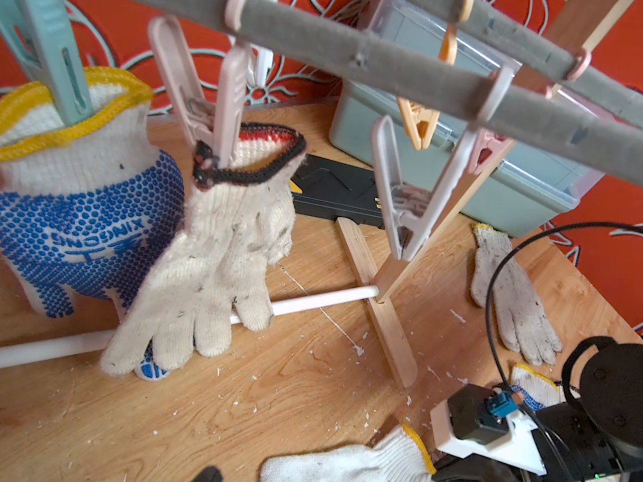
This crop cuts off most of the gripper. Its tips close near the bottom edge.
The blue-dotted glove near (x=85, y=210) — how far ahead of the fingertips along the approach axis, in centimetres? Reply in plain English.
The axial distance from the jaws to the blue-dotted glove near (x=85, y=210) is 13.0 centimetres.
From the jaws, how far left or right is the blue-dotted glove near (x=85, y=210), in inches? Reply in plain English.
The left/right displacement of the blue-dotted glove near (x=85, y=210) relative to the tool tip is 6.0 inches left.
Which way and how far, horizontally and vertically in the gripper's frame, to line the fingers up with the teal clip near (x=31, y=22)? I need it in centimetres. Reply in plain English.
The in-plane displacement from the gripper axis to the teal clip near (x=31, y=22) amounts to 11.8 centimetres left and 11.4 centimetres up.
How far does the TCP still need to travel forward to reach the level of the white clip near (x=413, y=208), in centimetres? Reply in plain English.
The gripper's remaining advance to be level with the white clip near (x=413, y=208) is 6.9 centimetres.
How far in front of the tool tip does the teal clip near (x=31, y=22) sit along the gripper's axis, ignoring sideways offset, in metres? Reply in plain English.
Ignoring sideways offset, the teal clip near (x=31, y=22) is ahead of the fingertips along the gripper's axis by 0.090 metres.
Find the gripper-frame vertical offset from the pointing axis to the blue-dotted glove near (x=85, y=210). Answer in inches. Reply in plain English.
The up/down move of the end effector in its own frame that lines it up with the blue-dotted glove near (x=85, y=210) is 1.5 inches up.
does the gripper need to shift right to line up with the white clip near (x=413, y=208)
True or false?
True.
